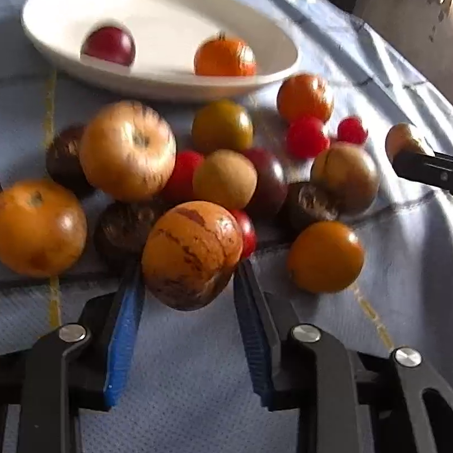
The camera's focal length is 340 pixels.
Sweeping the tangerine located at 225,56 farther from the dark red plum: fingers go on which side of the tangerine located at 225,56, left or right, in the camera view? left
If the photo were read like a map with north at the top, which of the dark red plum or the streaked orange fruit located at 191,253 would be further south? the streaked orange fruit
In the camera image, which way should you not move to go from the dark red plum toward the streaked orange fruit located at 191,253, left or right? left
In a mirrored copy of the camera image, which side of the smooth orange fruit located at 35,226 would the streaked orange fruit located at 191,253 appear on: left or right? left
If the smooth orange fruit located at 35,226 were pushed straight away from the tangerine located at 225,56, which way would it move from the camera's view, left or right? left
